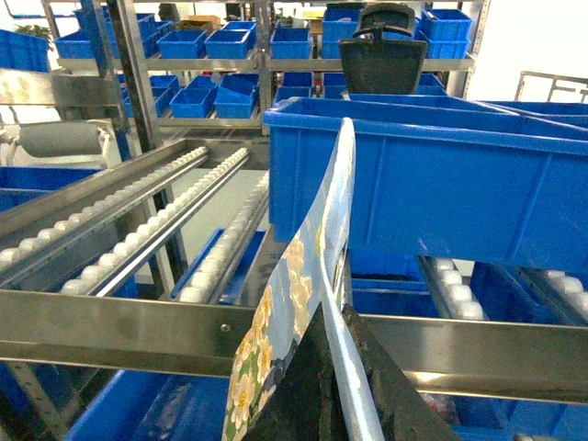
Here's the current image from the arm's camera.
In this image, the depth of the spot at pixel (333, 412) is roughly 7 cm.
In this image, the depth of the spot at pixel (416, 242) is roughly 49 cm.
The distance from the camera to the spot at pixel (394, 244) is 49 cm.
